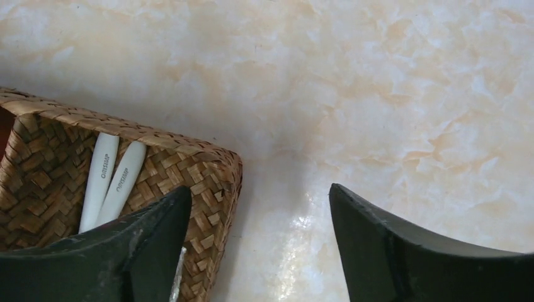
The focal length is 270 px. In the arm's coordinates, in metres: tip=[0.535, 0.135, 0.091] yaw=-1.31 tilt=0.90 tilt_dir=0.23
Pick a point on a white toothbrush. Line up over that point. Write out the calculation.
White toothbrush: pixel (106, 146)
Spot straight below the gripper: (257, 181)
Gap right in the picture ≈ -0.110 m
Gap up in the picture ≈ 0.026 m
Picture right, in the arm's axes = (cos(yaw), sin(yaw)) = (cos(-1.31), sin(-1.31)) = (0.258, -0.966)
Picture up, in the arm's axes = (-sin(yaw), cos(yaw)) = (0.966, 0.258)
Move = gap right × picture right + gap up × picture up = -0.110 × (0.258, -0.966) + 0.026 × (0.966, 0.258) = (-0.003, 0.113) m
Target = tip + move = (0.535, 0.135) + (-0.003, 0.113) = (0.532, 0.248) m
Distance to move = √((-0.003)² + 0.113²) = 0.113 m
Lined up before moving (within 0.02 m)? 0.113 ≥ 0.02, so no
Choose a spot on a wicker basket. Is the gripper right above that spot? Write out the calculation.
Wicker basket: pixel (45, 163)
Spot straight below the gripper: (257, 181)
Gap right in the picture ≈ -0.132 m
Gap up in the picture ≈ 0.013 m
Picture right, in the arm's axes = (cos(yaw), sin(yaw)) = (cos(-1.31), sin(-1.31)) = (0.258, -0.966)
Picture up, in the arm's axes = (-sin(yaw), cos(yaw)) = (0.966, 0.258)
Move = gap right × picture right + gap up × picture up = -0.132 × (0.258, -0.966) + 0.013 × (0.966, 0.258) = (-0.021, 0.131) m
Target = tip + move = (0.535, 0.135) + (-0.021, 0.131) = (0.514, 0.266) m
Distance to move = √((-0.021)² + 0.131²) = 0.133 m
Lined up (within 0.02 m)? 0.133 ≥ 0.02, so no
